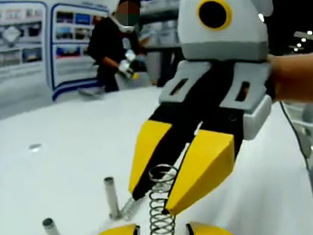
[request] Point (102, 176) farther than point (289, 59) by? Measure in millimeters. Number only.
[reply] 127
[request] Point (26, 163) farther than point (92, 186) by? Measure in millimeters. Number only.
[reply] 58
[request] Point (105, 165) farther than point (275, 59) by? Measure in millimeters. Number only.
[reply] 164
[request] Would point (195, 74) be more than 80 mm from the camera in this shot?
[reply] yes
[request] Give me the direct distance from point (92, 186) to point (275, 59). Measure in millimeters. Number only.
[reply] 306
